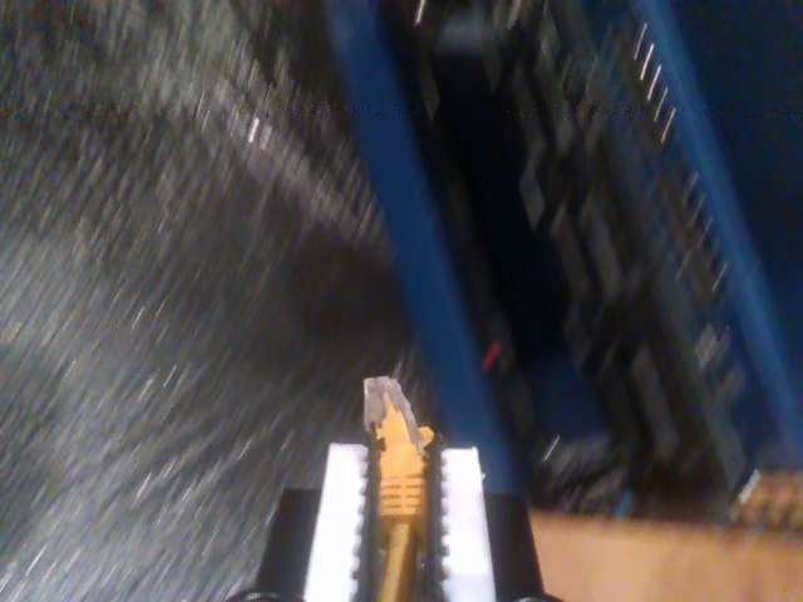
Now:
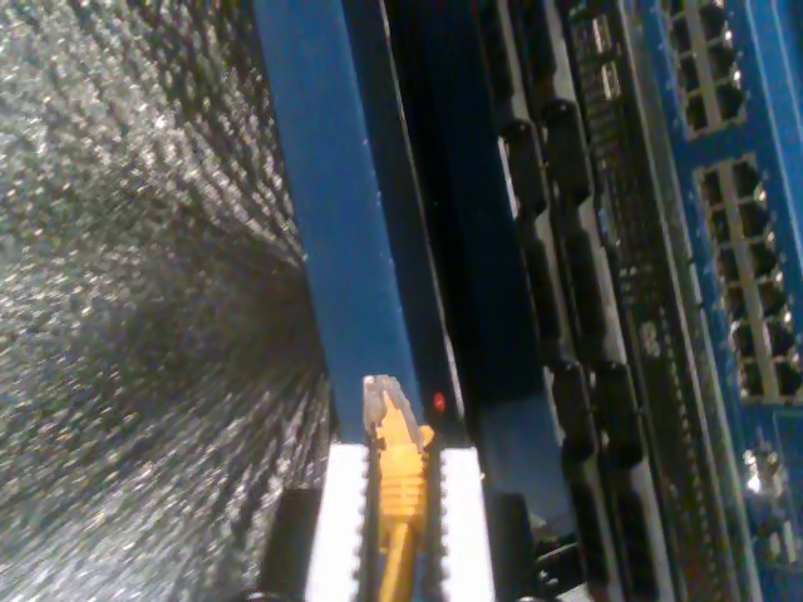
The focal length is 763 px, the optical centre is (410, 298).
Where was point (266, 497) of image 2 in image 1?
hidden
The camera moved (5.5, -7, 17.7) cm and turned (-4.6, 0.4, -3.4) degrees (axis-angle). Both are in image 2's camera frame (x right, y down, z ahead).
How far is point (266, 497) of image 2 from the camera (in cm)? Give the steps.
Same point in image 1: hidden, so can't triangulate
Estimated depth ~ 38.8 cm
